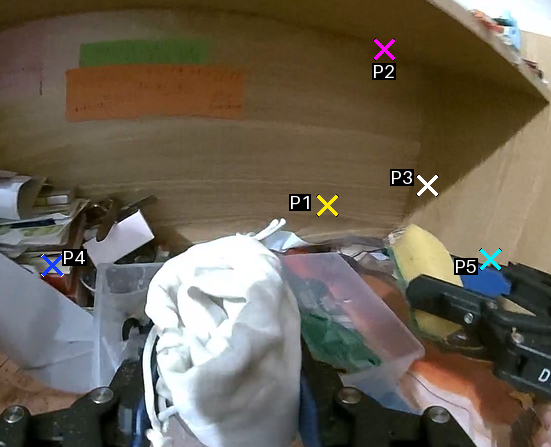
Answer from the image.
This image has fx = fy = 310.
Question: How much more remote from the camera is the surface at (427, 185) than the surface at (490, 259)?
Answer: It's 11.3 cm farther away.

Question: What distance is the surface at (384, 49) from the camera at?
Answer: 36.0 cm from the camera.

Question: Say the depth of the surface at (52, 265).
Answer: Maybe 22.7 cm.

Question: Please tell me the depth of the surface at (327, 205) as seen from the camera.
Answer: 46.1 cm or so.

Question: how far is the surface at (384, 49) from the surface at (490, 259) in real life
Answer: Roughly 32.4 cm in a straight line.

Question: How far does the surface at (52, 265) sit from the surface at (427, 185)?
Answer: Around 53.8 cm.

